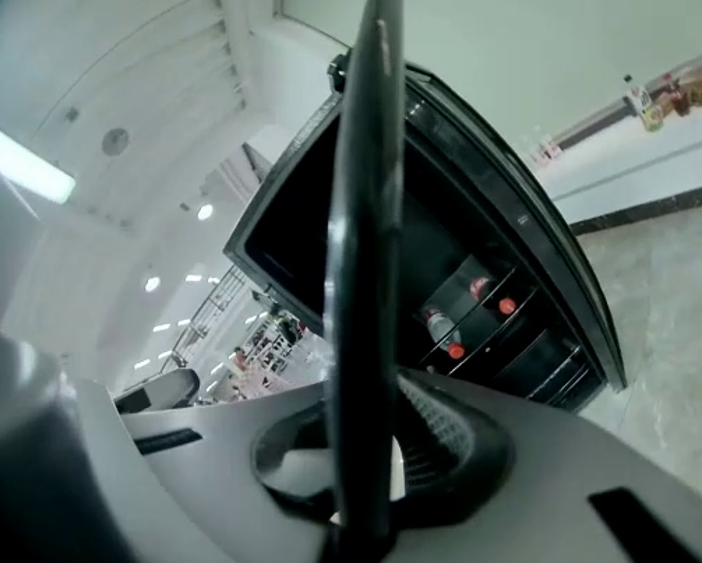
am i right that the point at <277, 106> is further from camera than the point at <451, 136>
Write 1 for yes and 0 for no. 1
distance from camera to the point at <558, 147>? About 684 millimeters.
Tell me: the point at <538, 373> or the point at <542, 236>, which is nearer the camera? The point at <542, 236>, by the look of it.
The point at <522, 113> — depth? I'd say 703 millimeters.
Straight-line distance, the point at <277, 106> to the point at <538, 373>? It comes to 3045 millimeters.
